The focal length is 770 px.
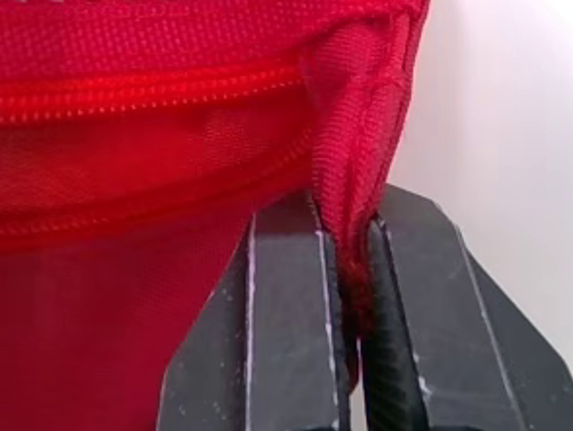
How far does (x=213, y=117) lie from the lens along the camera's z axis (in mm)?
111

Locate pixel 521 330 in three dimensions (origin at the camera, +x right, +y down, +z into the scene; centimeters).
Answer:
(2.0, 1.0, 6.8)

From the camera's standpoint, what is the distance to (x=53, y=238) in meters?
0.12

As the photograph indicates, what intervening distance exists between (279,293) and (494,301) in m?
0.02

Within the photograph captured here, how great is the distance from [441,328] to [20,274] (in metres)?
0.07

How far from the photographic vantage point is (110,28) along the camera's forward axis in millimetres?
104

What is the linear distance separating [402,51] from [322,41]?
1.1cm

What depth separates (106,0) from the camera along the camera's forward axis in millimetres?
104

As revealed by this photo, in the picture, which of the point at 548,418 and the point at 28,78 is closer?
the point at 548,418

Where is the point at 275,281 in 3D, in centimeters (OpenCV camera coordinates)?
(-0.1, 0.6, 7.0)

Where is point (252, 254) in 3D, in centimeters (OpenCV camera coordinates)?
(-0.3, 0.4, 7.3)

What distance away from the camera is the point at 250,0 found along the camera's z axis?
10.5 centimetres

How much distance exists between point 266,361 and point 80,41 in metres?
0.06

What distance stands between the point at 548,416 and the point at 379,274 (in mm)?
20

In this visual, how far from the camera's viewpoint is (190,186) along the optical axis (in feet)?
0.38

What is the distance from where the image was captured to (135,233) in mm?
118

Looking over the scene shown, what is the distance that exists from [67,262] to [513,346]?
2.94 inches

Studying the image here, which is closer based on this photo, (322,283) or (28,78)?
(322,283)

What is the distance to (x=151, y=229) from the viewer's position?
11.8cm

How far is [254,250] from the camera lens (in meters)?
0.07

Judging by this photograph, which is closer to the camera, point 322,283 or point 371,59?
point 322,283
